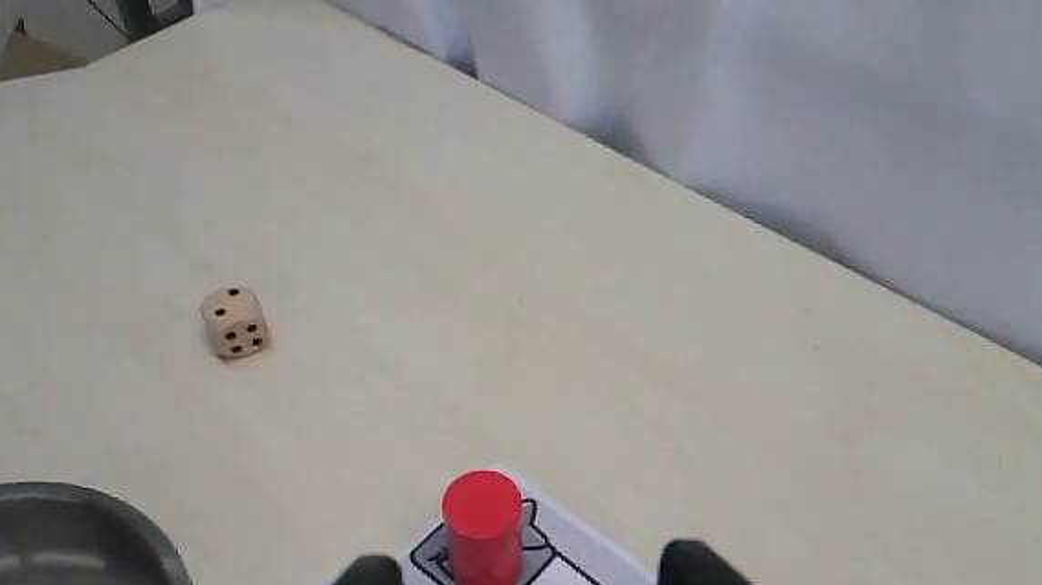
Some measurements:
Looking at this photo, what's the depth of the die at pixel <233, 320>?
0.494 m
Quick one: is the die at pixel <233, 320> under 0.012 m wide? Yes or no?
no
